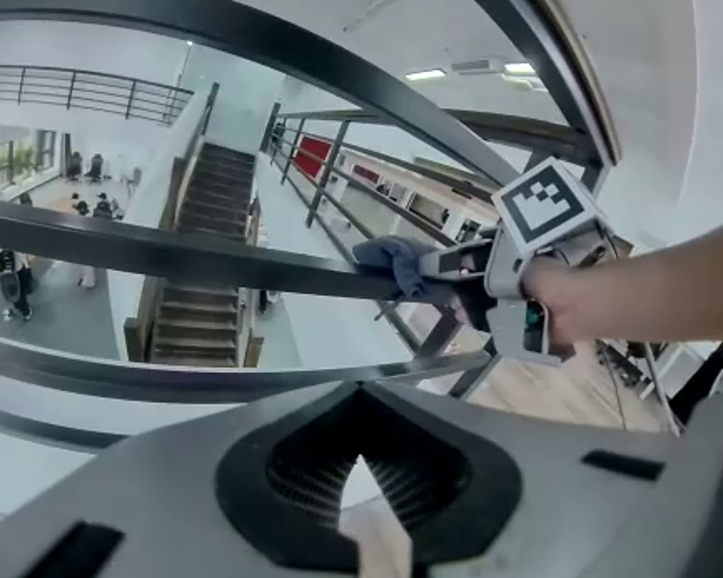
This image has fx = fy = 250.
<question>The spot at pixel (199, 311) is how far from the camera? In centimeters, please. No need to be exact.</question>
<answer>Its depth is about 347 cm.</answer>
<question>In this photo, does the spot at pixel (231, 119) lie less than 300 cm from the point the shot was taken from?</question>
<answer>no</answer>
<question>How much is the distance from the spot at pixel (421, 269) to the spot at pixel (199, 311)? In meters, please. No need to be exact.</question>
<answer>Best guess: 4.09 m.</answer>
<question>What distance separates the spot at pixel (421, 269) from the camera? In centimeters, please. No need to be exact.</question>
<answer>28 cm from the camera.</answer>
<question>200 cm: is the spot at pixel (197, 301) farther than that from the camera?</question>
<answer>yes</answer>
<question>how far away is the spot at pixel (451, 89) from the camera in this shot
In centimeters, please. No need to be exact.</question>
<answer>The spot at pixel (451, 89) sits about 476 cm away.</answer>
